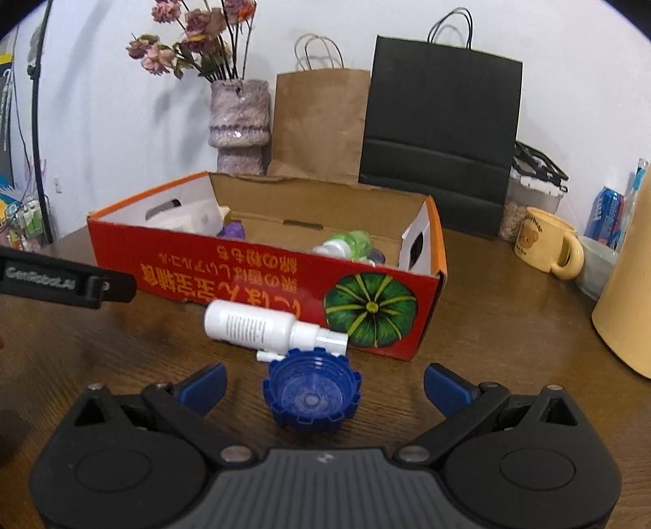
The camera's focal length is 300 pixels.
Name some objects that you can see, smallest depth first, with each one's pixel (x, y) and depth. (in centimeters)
1. blue plastic cap: [311, 392], 14.0 cm
2. red cardboard box: [387, 310], 18.7 cm
3. green bottle: [354, 245], 26.0 cm
4. yellow mug: [545, 241], 35.9 cm
5. black paper bag: [441, 123], 40.9 cm
6. clear plastic container: [523, 191], 41.3 cm
7. flower vase: [240, 121], 51.3 cm
8. brown paper bag: [319, 119], 51.4 cm

